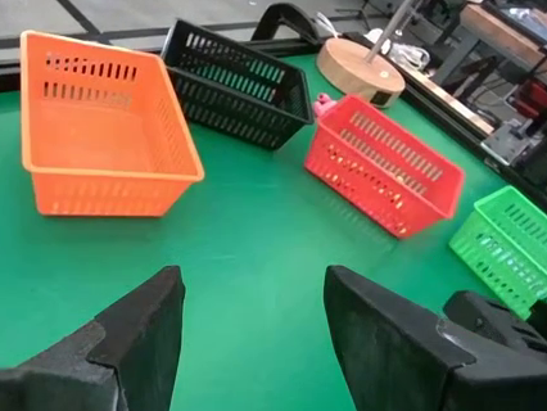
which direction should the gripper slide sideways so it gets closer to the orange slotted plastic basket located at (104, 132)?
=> left
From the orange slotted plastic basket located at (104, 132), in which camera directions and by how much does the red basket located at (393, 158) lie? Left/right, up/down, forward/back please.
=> right: 30.2 cm, down: 0.7 cm, forward: 11.5 cm
